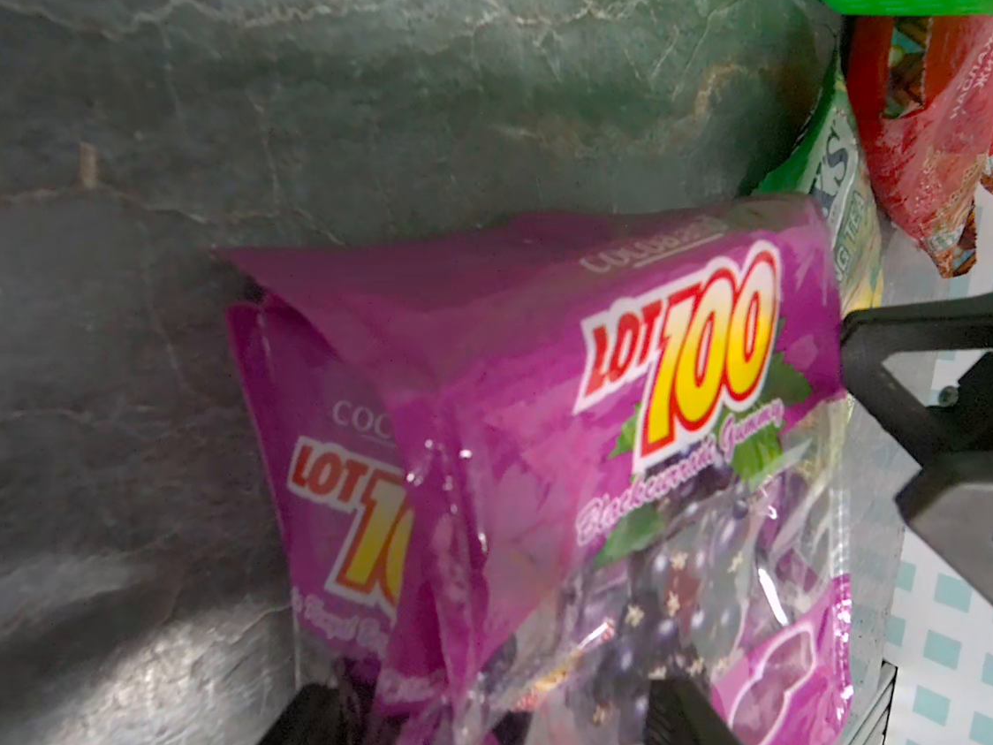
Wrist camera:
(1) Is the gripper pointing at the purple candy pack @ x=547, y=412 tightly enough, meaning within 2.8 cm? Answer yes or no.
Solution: No
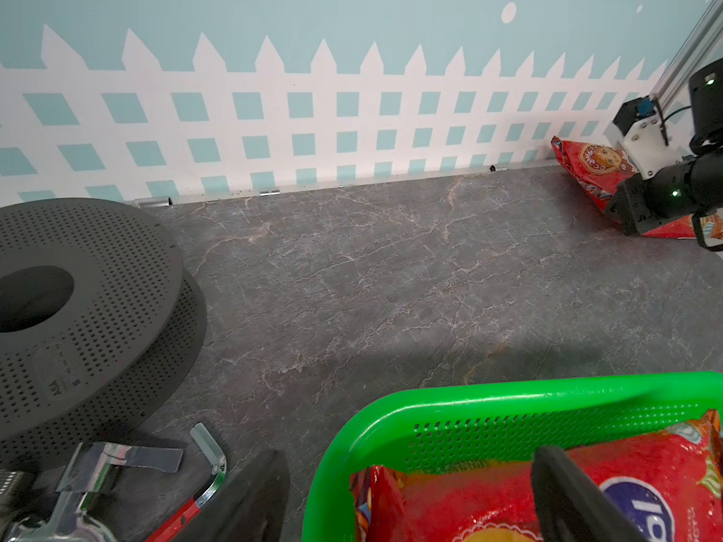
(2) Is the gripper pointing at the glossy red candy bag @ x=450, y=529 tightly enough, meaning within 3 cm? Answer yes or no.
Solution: No
